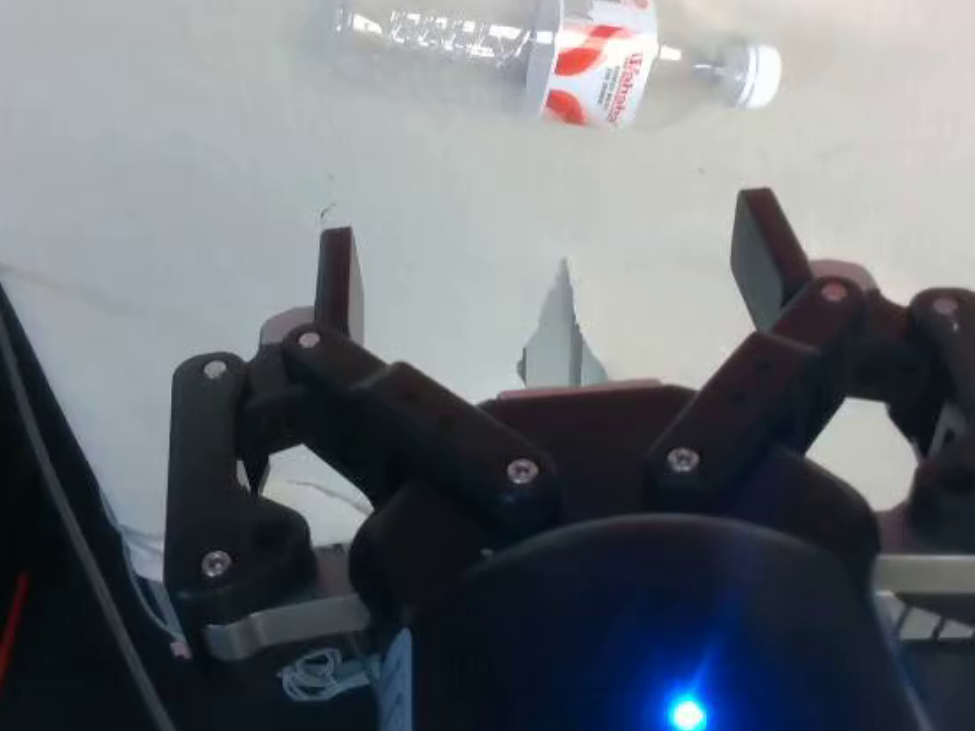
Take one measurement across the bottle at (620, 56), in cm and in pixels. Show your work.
Actual size ≈ 22.9 cm
Edges: (336, 11), (777, 82)
Apparent size = √((777 - 336)² + (82 - 11)²) = 447 px
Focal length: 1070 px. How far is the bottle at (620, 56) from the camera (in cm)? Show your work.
Depth = focal length · actual size / apparent size = 1070 · 22.9 / 447 = 54.8 cm
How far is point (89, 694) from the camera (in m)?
1.204
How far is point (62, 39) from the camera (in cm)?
58.1
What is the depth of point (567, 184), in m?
0.649
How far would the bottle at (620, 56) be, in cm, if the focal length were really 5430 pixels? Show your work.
Depth = focal length · actual size / apparent size = 5430 · 22.9 / 447 = 278.2 cm
